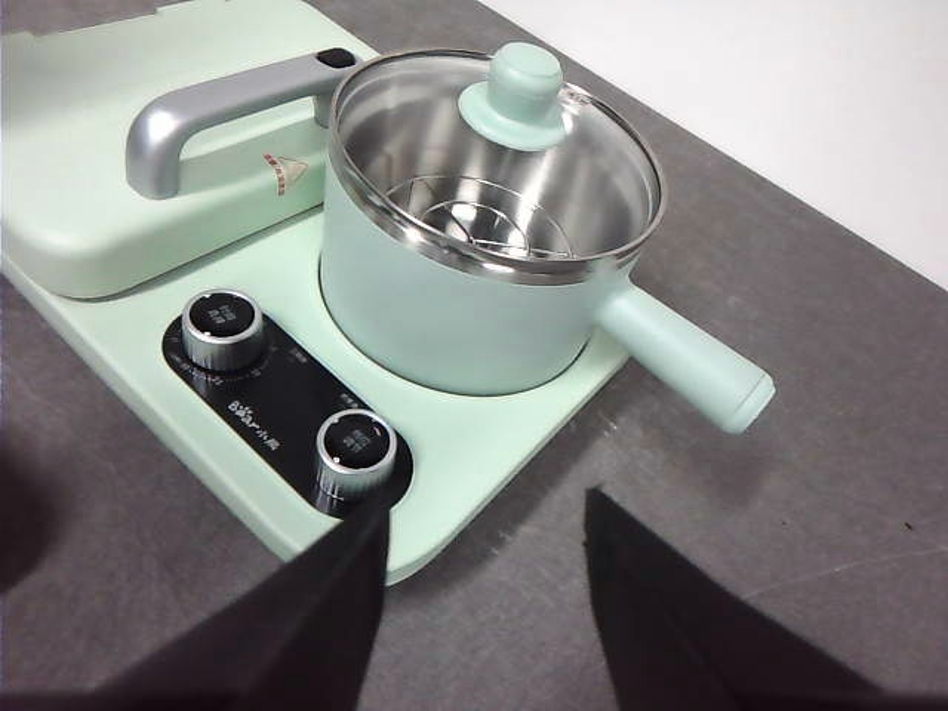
sideways + vertical offset from gripper axis to the steel handle located at column 222, row 99
Answer in cm. A rough figure will do. Use a full sentence.
=> Relative to where the gripper currently aims, the steel handle located at column 222, row 99 lies 12 centimeters to the left and 7 centimeters up.
Along the gripper's axis, how far is the mint-green small steamer located at column 476, row 304 ahead of the jaws, in cm? A rough figure will do. Use a full sentence.
=> Along the gripper's pointing direction, the mint-green small steamer located at column 476, row 304 lies ahead of the fingertips by 16 centimeters.
How far forward is the steel handle located at column 222, row 99, measured from the fingertips along where the gripper points, in cm? A rough figure will do. Use a full sentence.
=> Measured along the approach axis, the fingertips are short of the steel handle located at column 222, row 99 by 22 centimeters.
Is the gripper pointing at the mint-green small steamer located at column 476, row 304 tightly enough, meaning within 2 centimeters? (yes/no)
=> yes
